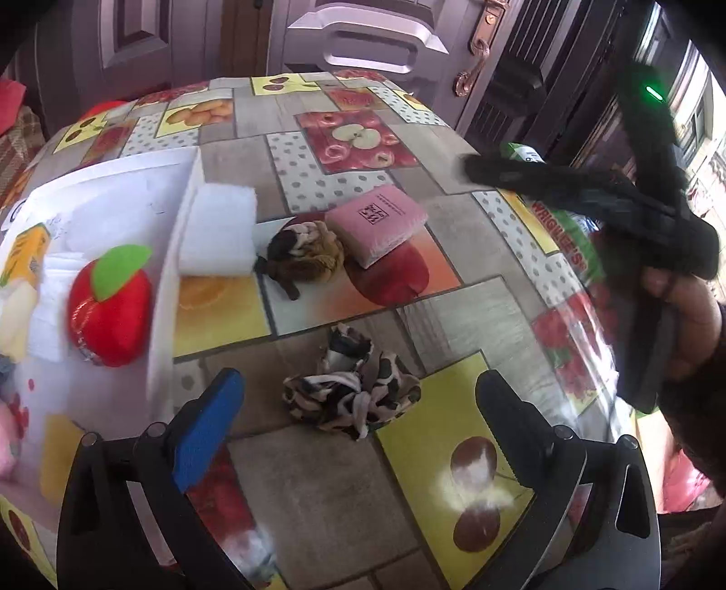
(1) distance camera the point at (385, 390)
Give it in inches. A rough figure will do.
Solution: 5 inches
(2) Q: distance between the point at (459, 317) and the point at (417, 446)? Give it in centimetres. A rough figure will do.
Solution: 10 centimetres
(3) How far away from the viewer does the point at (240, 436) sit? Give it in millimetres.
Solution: 134 millimetres
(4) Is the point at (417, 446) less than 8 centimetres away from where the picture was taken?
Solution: no
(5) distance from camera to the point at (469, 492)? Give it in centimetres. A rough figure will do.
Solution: 14 centimetres
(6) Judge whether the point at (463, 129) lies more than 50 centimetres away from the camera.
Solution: yes
